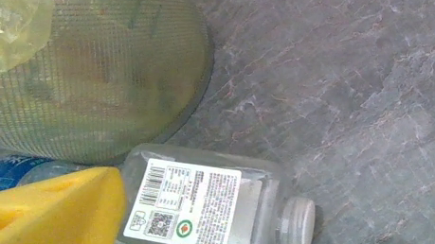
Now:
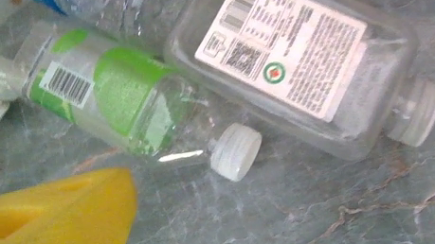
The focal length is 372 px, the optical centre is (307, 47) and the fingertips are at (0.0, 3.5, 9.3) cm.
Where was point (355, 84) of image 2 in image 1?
[243, 218]
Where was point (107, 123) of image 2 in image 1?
out of view
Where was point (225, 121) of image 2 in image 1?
out of view
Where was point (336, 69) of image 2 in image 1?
[228, 211]
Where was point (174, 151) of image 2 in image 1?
out of view
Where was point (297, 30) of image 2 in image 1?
[195, 190]
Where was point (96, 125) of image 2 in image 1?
out of view
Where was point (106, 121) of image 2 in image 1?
out of view
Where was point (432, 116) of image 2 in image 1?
[303, 225]
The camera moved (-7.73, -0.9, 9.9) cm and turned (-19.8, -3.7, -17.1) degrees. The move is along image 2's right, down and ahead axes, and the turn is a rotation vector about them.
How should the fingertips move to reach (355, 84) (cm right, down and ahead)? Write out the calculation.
Match in image 1: (243, 218)
Lens distortion: small
Corrected for the turn = (243, 218) rotated by (19.8, 3.7, 17.1) degrees = (247, 60)
Shift in x = 247 - 355 = -108 px
Pixels from centre = 247 - 307 = -60 px
Depth = (focal length * move right - pixels from centre * move ahead) / shift = (372 * (-7.73) - (-60) * 9.9) / (-108) = (-2875.56 - (-594)) / (-108) = -2281.56 / (-108) = 21.1 cm
Right of the camera = (x - centre x) * depth / focal length = (355 - 307) * 21.1 / 372 = 2.7 cm
Down from the camera = (y - centre y) * depth / focal length = (84 - 47) * 21.1 / 372 = 2.1 cm
From the fingertips = (right, down, depth) - fingertips = (2.7, 2.1, 21.1) - (0.0, 3.5, 9.3) = (2.7, -1.4, 11.8) cm
Would the fingertips close on that exact spot? no
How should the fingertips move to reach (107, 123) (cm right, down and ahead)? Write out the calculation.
Match in image 1: out of view, so can't triangulate
Depth: about 21.3 cm
Right of the camera: about -11.6 cm
Down from the camera: about 4.4 cm
From the fingertips = (right, down, depth) - fingertips = (-11.6, 4.4, 21.3) - (0.0, 3.5, 9.3) = (-11.6, 0.9, 12.0) cm
Would the fingertips close on that exact spot? no
